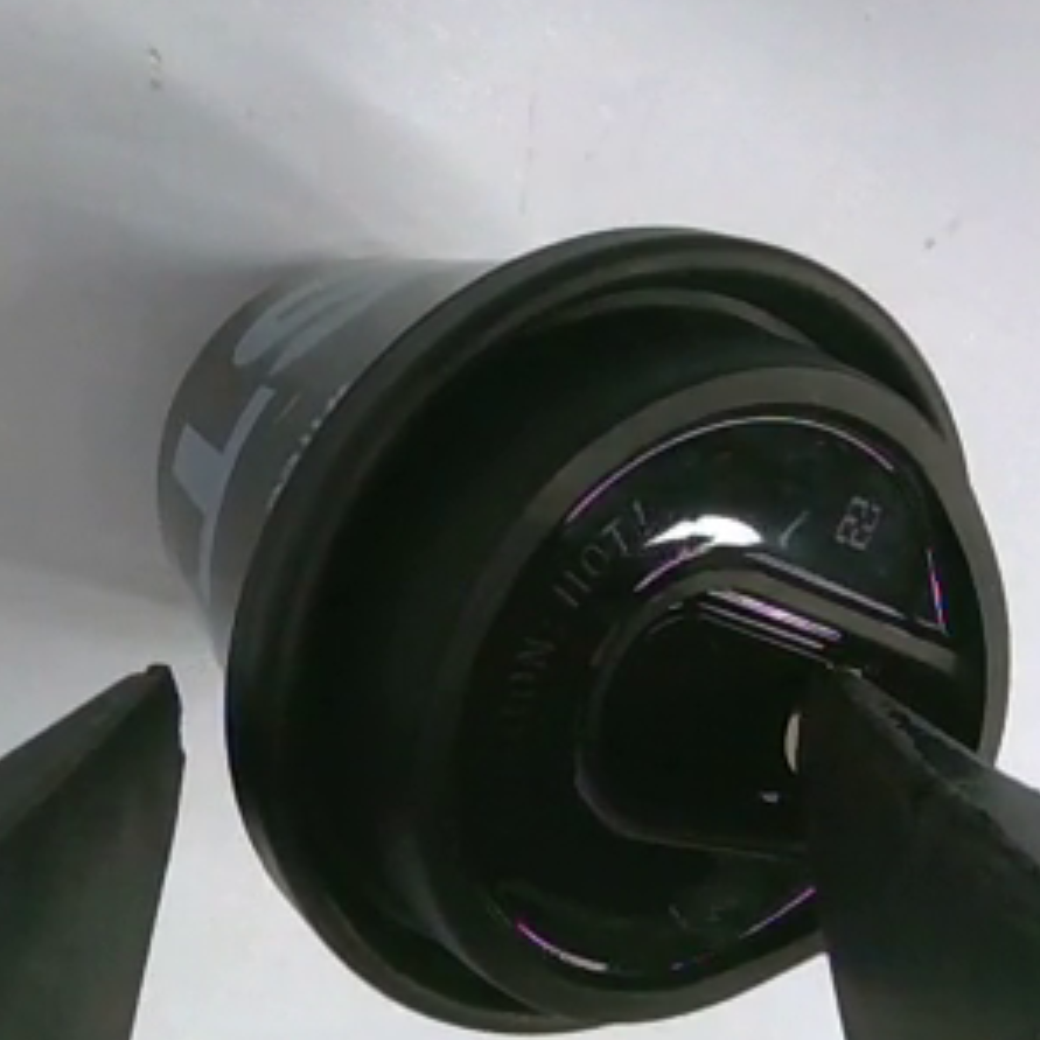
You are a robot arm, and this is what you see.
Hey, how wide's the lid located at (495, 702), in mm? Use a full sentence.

Edge to edge, the lid located at (495, 702) spans 83 mm.

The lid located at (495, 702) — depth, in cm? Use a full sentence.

In this image, the depth of the lid located at (495, 702) is roughly 12.7 cm.

